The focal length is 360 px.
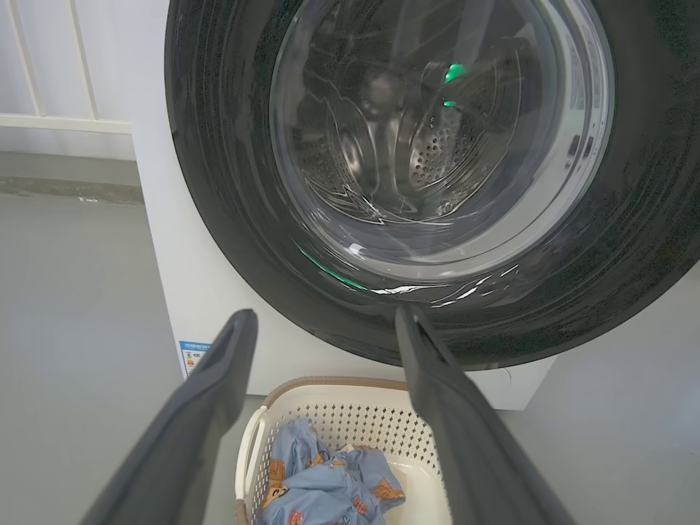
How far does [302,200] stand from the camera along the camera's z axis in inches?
15.84

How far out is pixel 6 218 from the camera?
38.79 inches

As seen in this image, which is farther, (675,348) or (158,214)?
(675,348)

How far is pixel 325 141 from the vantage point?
0.39 meters

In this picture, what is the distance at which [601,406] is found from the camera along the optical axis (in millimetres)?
662

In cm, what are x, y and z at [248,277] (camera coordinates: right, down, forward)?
(-11.4, 1.7, 40.8)

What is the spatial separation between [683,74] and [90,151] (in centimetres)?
147.4

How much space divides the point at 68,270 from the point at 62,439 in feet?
1.53

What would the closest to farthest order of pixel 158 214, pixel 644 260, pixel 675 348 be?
pixel 644 260
pixel 158 214
pixel 675 348

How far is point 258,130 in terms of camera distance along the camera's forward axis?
351 mm

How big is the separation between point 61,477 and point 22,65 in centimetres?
111.9

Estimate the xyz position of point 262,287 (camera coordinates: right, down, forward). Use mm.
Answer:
(-100, 29, 413)

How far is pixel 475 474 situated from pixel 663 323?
1106mm

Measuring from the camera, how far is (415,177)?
42.7 cm

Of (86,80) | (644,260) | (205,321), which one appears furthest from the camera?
(86,80)

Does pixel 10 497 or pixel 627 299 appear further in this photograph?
pixel 10 497

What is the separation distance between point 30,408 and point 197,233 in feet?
1.38

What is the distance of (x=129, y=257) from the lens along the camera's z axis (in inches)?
34.89

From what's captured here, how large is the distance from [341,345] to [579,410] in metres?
0.50

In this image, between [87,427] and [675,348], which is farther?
[675,348]

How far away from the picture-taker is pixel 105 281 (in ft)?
2.63

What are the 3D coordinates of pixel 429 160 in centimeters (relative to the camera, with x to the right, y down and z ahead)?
(9.0, -11.6, 41.6)

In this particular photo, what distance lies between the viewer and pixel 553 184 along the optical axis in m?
0.40
